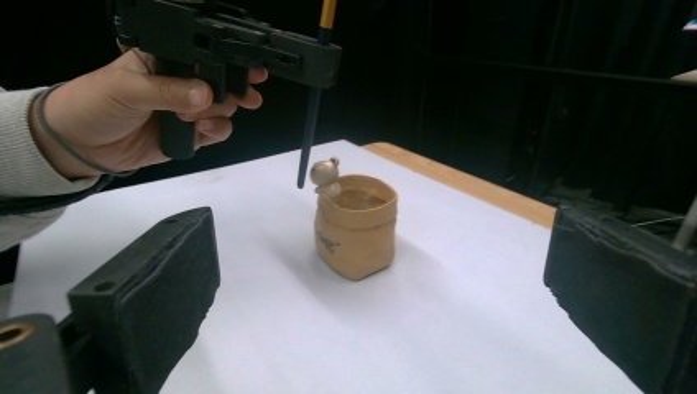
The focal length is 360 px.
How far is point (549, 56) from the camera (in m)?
1.60
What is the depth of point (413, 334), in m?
0.28
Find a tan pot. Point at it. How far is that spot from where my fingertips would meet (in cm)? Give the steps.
Where the fingertips would meet: at (376, 217), depth: about 11.2 cm
Tan pot: at (357, 215), depth: about 30.4 cm
Forward = object depth - fingertip depth = 30.4 - 11.2 = 19.2 cm
Right of the fingertips: about -0.1 cm
Down from the fingertips: about 1.0 cm
Straight-line distance = sqrt(forward^2 + right^2 + down^2) = sqrt(19.2^2 + (-0.1)^2 + 1.0^2) = 19.2 cm
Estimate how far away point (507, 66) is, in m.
1.16
